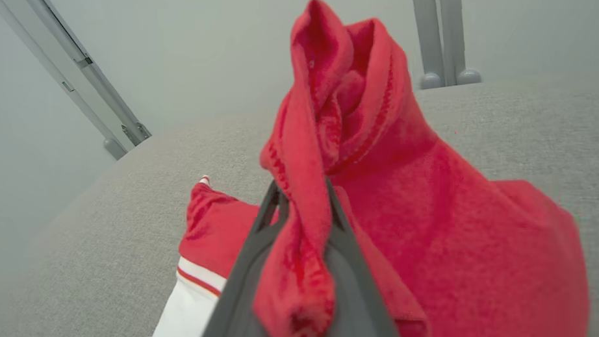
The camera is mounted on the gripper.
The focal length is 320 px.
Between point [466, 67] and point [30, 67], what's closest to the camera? point [466, 67]
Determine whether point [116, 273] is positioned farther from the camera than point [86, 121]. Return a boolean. False
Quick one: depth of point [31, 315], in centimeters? 31.9
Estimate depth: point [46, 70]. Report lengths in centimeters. 91.5
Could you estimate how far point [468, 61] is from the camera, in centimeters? 60.4
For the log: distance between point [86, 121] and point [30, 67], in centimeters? 21.6
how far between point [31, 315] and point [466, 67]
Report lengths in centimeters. 75.2
